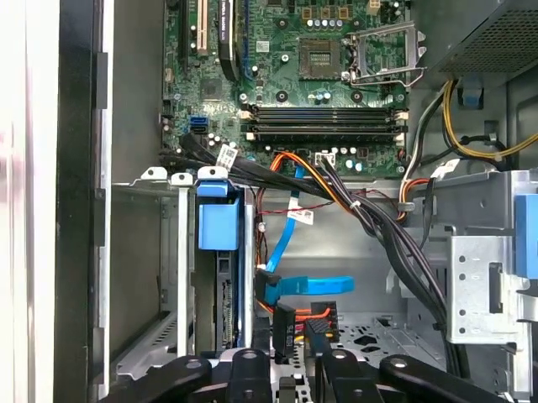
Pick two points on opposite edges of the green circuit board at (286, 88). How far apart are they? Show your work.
True span ≈ 24.3 cm
Opposite edges: (163, 88), (404, 88)
Span in pixels = 404 − 163 = 241 px
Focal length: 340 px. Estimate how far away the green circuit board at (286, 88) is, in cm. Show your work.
Distance = focal length × true span / span in pixels = 340 × 24.3 / 241 = 34.3 cm
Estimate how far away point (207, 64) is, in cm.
33.8
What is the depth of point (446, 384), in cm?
9.8
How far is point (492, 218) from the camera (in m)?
0.204
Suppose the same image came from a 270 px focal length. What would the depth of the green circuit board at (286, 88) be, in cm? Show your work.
Distance = focal length × true span / span in pixels = 270 × 24.3 / 241 = 27.2 cm
